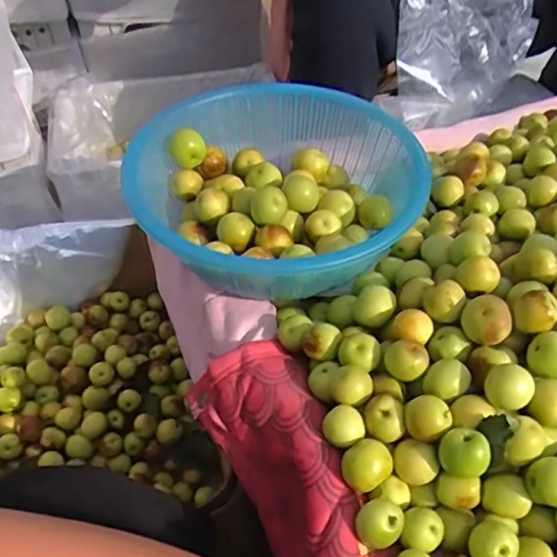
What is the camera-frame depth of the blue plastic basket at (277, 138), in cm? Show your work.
Edges: (120, 188), (431, 188)
Physical size across the view ≈ 30.2 cm
Apparent size = 431 − 120 = 311 px
Focal length ≈ 580 px
Depth = focal length × physical size ÷ apparent size = 580 × 30.2 ÷ 311 = 56.3 cm
